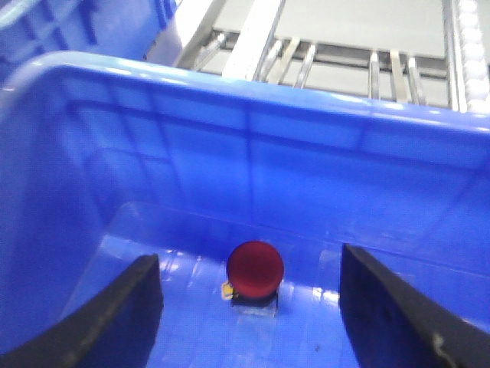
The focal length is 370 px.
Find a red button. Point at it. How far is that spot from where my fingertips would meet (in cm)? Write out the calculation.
Where the fingertips would meet: at (250, 278), depth: about 11.7 cm
Red button: at (255, 267), depth: about 23.9 cm
Ahead = object depth - fingertip depth = 23.9 - 11.7 = 12.2 cm
Right of the fingertips: about 0.4 cm
Down from the fingertips: about 2.6 cm
Straight-line distance = sqrt(ahead^2 + right^2 + down^2) = sqrt(12.2^2 + 0.4^2 + 2.6^2) = 12.5 cm
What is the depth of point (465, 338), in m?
0.068
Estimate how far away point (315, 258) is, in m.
0.313
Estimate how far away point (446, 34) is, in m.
0.551
